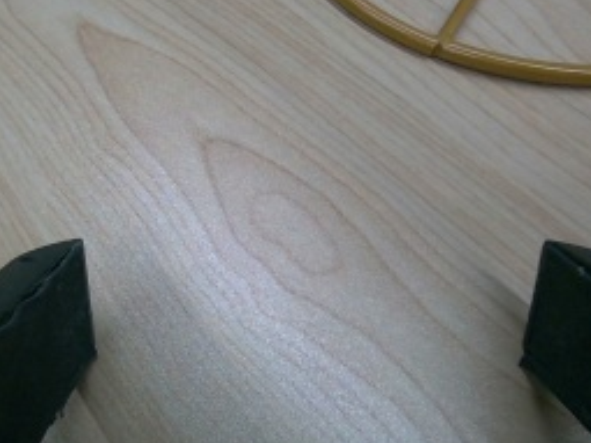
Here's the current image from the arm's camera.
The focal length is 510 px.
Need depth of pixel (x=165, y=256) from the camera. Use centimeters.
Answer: 10.6 centimeters
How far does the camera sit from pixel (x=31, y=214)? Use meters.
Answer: 0.109 meters
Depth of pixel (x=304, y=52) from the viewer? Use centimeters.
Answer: 13.8 centimeters
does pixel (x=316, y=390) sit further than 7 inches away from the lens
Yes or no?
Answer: No
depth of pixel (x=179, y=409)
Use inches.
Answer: 3.6 inches
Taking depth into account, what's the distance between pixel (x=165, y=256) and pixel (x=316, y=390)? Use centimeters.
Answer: 4.2 centimeters
